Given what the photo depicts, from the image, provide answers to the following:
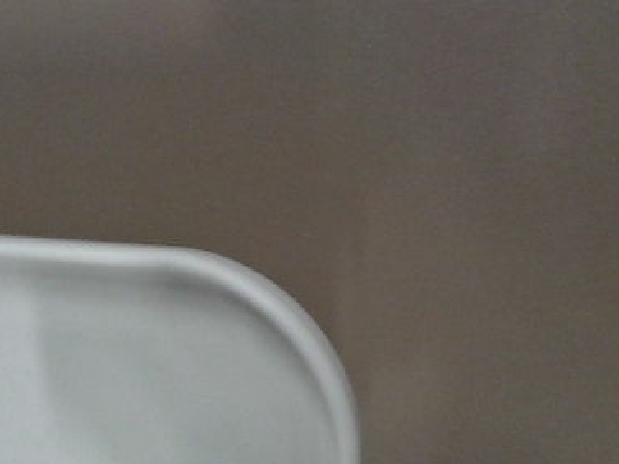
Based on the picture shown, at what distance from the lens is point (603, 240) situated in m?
0.194

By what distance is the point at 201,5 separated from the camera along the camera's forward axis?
21.3 centimetres

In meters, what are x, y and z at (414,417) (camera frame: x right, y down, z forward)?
(0.030, 0.053, 0.217)

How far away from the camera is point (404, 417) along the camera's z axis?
21.7cm

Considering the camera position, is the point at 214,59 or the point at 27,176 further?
the point at 27,176

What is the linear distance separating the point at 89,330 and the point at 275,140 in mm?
75

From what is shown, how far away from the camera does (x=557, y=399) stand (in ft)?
0.673

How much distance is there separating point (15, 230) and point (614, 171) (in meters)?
0.177

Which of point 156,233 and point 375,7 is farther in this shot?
point 156,233

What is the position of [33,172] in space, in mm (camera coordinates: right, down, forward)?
(-87, -19, 237)

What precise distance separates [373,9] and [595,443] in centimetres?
12.9

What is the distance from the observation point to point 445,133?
20.0 centimetres

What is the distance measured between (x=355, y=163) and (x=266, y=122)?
0.091 ft

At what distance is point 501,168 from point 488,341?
47 mm

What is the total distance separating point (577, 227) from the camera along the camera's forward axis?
0.642ft

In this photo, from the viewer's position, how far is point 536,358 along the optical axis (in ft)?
0.672

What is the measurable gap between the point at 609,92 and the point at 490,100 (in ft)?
0.091

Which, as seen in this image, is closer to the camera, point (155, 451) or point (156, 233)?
point (155, 451)

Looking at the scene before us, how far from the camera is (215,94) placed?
21.7 cm

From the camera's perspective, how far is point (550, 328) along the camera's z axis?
0.664 feet

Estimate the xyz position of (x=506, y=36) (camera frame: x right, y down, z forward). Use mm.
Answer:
(48, -48, 191)
